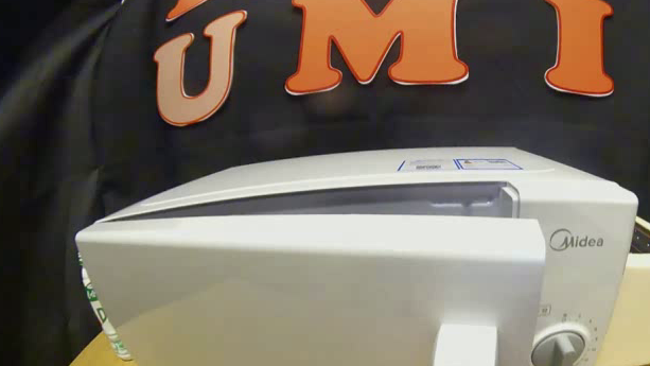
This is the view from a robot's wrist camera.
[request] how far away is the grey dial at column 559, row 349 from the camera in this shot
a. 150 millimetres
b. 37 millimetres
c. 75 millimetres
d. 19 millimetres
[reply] a.
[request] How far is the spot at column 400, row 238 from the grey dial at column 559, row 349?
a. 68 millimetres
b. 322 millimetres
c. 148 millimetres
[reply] c.
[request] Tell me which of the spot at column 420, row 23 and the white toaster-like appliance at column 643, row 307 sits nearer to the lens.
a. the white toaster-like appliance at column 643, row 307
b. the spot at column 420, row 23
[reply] a.
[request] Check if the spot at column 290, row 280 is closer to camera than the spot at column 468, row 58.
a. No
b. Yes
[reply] b.
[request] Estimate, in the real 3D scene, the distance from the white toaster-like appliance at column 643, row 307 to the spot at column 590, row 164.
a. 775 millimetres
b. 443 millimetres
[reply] b.
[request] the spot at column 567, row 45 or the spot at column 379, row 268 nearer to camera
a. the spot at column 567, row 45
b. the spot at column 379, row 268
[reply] b.
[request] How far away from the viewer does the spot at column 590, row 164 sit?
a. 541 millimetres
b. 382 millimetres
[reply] a.
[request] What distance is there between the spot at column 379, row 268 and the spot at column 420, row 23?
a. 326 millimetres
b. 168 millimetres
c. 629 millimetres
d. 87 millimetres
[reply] c.
